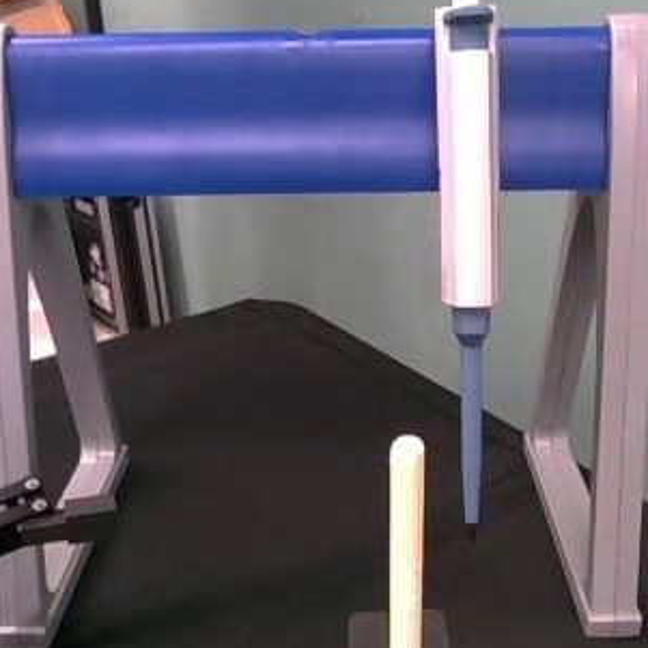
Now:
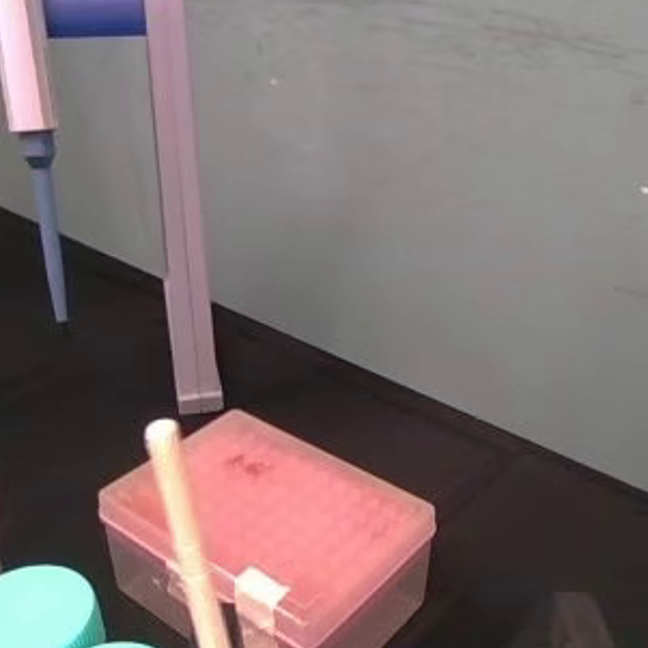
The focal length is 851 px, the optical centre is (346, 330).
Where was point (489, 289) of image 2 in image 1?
out of view
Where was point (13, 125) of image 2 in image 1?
[456, 299]
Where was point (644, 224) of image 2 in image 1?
out of view
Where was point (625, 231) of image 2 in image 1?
out of view
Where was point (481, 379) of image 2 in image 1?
out of view
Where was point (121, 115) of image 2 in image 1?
[419, 207]
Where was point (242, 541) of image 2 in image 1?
out of view
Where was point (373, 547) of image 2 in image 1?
out of view
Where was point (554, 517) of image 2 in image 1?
out of view
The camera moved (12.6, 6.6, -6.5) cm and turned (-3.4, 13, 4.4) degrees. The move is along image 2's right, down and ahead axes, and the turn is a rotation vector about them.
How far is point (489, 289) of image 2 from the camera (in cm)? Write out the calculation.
In image 1: out of view, so can't triangulate
Depth by eye ≈ 79.5 cm
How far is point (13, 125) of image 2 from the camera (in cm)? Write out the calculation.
In image 1: (456, 299)
Lens distortion: small
With the camera's turn undone = (456, 299) rotated by (3.4, -13, -4.4) degrees = (258, 247)
Shift in x = 258 − 13 = 245 px
Pixels from centre = 258 − 346 = -88 px
Depth = (focal length × move right − pixels from centre × move ahead) ÷ shift = (851 × 12.6 − (-88) × (-6.5)) ÷ 245 = (10722.6 − 572) ÷ 245 = 10150.6 ÷ 245 = 41.4 cm
